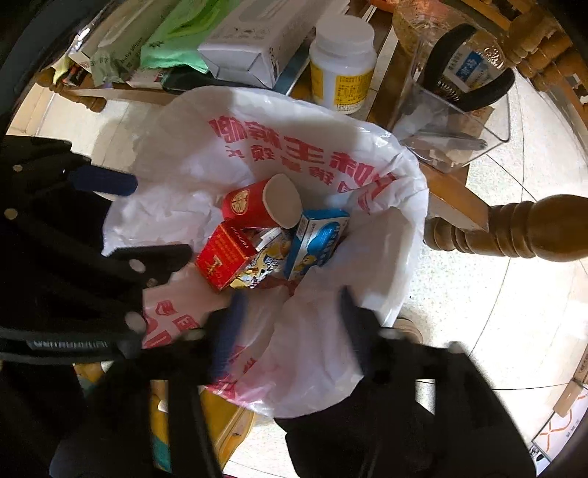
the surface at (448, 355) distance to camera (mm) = 63
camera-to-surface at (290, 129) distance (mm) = 158
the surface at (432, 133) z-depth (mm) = 134
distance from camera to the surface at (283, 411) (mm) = 135
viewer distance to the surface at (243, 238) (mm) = 269
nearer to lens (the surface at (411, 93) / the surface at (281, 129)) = surface at (411, 93)
